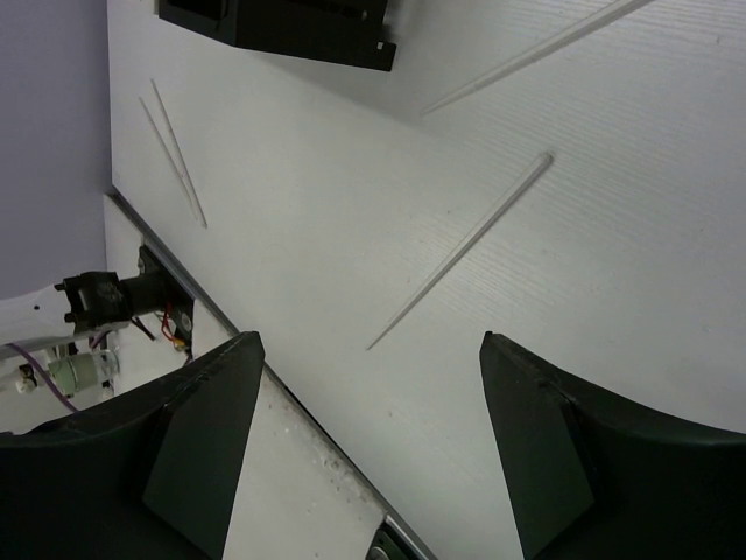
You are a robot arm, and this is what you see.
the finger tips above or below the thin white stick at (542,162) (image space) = below
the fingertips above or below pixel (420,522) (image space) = above
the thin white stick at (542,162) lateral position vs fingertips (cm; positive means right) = 10.2
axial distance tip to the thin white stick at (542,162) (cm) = 14.9
